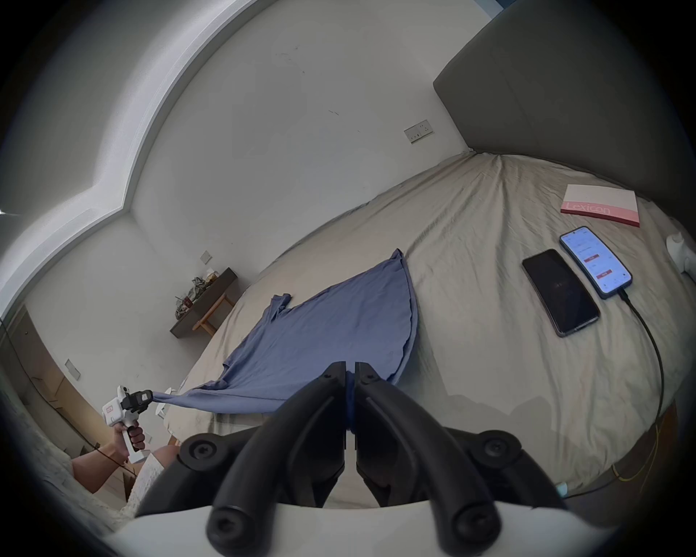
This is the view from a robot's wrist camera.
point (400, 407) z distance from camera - 6.4 cm
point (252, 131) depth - 113.3 cm
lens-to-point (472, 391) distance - 19.5 cm
